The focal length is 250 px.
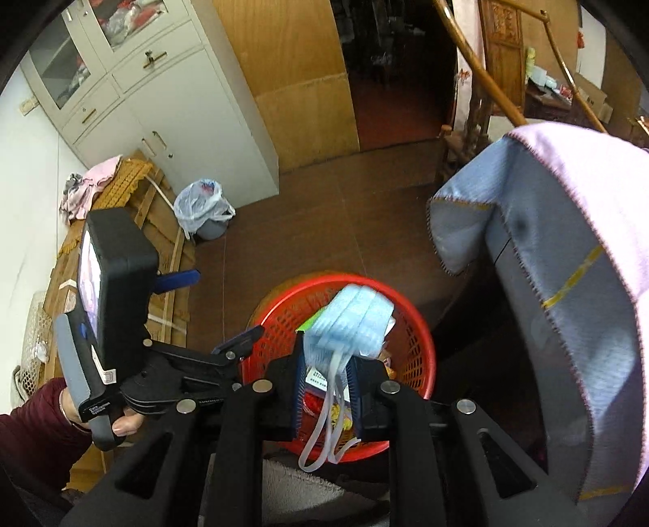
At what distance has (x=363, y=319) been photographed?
0.364ft

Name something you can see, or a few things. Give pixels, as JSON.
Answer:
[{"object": "dark maroon sleeve", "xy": [33, 442]}]

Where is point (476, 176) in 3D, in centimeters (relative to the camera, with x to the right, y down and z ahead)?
(10.5, -7.1, 14.3)

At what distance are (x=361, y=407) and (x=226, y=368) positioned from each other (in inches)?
4.55

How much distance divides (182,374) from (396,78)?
10.308ft

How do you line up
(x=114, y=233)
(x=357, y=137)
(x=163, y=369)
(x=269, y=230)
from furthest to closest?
(x=357, y=137), (x=269, y=230), (x=163, y=369), (x=114, y=233)

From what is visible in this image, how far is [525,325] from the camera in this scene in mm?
149

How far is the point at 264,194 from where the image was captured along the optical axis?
4.006ft

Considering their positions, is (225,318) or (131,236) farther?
(225,318)

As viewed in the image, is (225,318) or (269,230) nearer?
(225,318)

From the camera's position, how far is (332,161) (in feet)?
4.396

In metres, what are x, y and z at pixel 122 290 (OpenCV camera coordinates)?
(-0.088, 0.005, 0.081)

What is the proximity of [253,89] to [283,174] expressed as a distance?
0.539 m

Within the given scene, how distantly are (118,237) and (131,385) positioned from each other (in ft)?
0.268

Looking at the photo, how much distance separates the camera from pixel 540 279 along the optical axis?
0.364 feet

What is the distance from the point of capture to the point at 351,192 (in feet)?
3.854

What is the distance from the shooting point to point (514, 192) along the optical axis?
12.3 cm

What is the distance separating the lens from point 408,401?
0.228 feet
